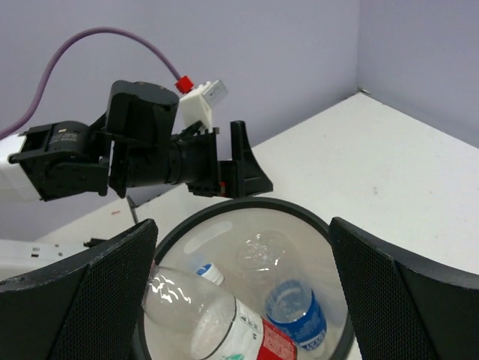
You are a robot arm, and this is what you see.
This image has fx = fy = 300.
> If the red-white bottle @ (225,326) were turned to face the blue-labelled bottle @ (297,313), would it be facing to the left or right in the photo?
right
> If the arm must grab whichever item is horizontally nearer the left edge of the image, which does it take, the blue-labelled bottle @ (297,313) or the red-white bottle @ (225,326)?
the red-white bottle
